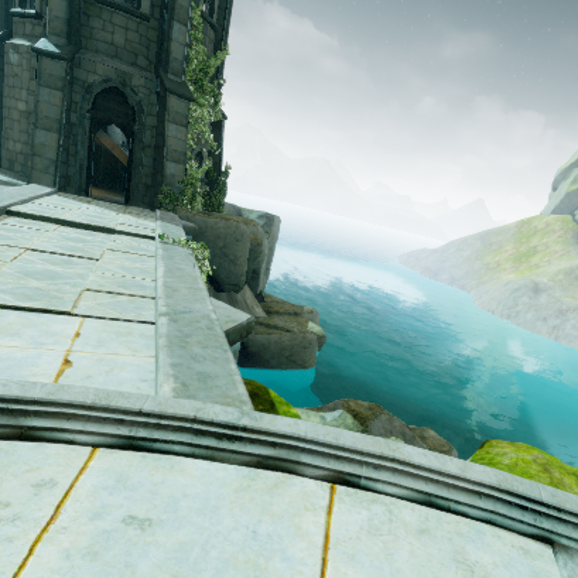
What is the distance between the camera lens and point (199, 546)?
2173 millimetres

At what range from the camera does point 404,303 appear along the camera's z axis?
57245 mm

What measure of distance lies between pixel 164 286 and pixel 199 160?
44.6 feet

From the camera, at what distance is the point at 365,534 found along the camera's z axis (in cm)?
240

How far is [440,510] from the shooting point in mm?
2705

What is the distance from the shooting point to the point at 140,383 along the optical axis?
4015 millimetres

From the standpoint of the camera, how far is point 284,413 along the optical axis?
243 inches

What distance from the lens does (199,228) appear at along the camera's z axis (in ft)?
52.9

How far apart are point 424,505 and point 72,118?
16.7 metres

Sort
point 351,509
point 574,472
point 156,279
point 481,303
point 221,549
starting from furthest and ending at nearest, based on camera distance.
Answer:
point 481,303, point 574,472, point 156,279, point 351,509, point 221,549

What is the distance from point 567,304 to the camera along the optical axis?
38888 mm

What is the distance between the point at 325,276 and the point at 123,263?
59.8m

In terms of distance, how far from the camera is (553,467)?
7599 millimetres

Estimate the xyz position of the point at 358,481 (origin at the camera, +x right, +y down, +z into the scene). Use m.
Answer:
(0.46, 1.28, 2.84)

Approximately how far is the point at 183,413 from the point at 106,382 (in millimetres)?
1171

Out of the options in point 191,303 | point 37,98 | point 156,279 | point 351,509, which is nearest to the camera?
point 351,509

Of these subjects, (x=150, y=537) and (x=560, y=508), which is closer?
(x=150, y=537)

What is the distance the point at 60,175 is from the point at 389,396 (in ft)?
90.8

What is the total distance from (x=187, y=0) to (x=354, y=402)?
13.8 meters

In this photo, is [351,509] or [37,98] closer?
[351,509]

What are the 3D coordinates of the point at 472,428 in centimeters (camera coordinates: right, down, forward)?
(1302, 993, 2961)

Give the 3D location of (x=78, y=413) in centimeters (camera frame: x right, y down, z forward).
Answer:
(-130, 80, 298)
